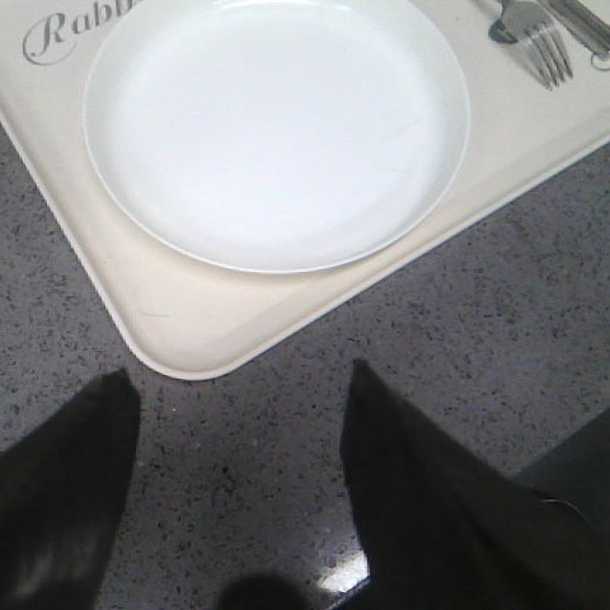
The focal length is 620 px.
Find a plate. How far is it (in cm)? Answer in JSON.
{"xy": [275, 136], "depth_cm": 31.5}
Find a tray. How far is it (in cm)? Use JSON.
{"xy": [193, 318], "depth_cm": 27.8}
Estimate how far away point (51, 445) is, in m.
0.089
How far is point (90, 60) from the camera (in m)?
0.338
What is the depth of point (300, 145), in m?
0.313
